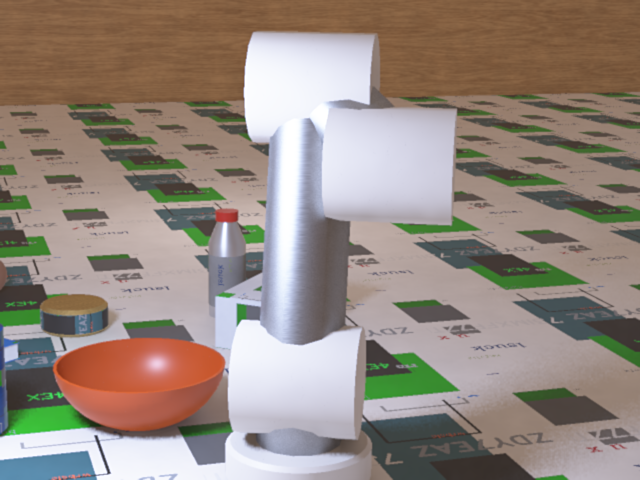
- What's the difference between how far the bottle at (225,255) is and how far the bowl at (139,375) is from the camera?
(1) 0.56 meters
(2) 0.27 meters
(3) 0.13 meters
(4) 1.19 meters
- 2
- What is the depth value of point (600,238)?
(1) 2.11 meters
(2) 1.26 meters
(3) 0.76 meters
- 1
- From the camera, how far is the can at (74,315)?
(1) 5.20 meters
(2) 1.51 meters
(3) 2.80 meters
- 2
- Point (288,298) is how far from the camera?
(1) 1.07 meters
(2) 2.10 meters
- 1
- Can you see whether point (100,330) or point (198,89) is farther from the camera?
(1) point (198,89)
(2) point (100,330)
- 1
